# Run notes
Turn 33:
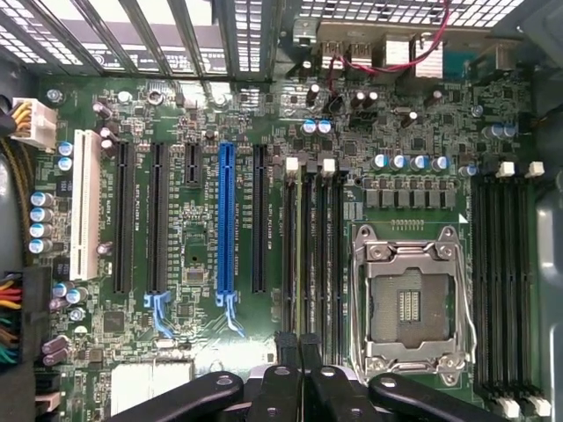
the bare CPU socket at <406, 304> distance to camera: 22.2 cm
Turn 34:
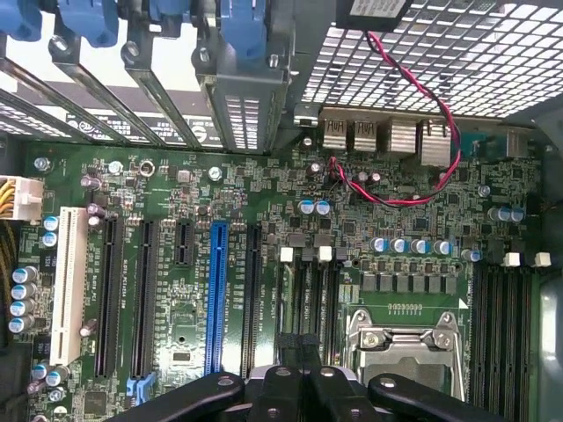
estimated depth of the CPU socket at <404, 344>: 21.0 cm
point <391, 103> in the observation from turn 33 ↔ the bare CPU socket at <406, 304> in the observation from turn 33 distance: 13.3 cm
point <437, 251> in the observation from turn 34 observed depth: 21.7 cm
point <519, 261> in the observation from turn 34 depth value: 20.5 cm
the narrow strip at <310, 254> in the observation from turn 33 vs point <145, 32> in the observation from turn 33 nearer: point <145, 32> in the observation from turn 33
